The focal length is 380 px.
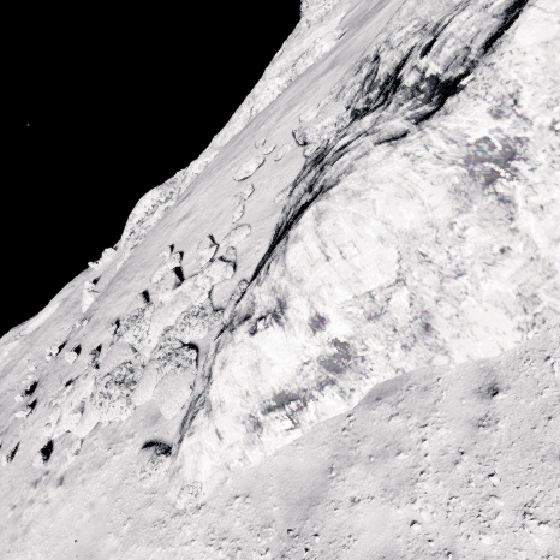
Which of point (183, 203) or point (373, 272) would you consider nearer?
point (373, 272)

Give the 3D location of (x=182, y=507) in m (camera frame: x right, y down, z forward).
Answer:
(-1.59, 3.60, 6.32)

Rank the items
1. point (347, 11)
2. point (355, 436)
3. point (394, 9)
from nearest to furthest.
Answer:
point (355, 436) < point (394, 9) < point (347, 11)

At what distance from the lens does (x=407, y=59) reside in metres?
7.63

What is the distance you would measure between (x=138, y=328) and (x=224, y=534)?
6179mm

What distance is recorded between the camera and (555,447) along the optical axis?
4.17 m

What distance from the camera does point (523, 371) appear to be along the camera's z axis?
4.73 m

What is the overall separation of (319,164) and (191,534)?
676 cm

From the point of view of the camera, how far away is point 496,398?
4.72 m

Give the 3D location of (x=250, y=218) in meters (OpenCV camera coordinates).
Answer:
(-0.90, -1.84, 11.10)

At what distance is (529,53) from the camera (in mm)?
4886

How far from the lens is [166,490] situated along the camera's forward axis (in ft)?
22.2

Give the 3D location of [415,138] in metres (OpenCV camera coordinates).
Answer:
(1.91, -2.04, 5.57)

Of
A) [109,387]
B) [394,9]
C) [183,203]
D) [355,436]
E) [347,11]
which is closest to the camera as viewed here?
[355,436]

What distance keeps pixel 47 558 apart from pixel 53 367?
951cm

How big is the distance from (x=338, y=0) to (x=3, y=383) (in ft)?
273

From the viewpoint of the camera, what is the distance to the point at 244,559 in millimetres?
5278

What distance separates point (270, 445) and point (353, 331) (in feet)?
7.01

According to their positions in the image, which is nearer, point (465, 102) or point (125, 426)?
point (465, 102)

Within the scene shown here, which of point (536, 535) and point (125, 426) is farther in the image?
point (125, 426)

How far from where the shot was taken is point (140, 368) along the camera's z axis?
9.64 m

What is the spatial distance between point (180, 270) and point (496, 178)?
29.8 ft

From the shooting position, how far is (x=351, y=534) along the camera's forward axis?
4.74 metres
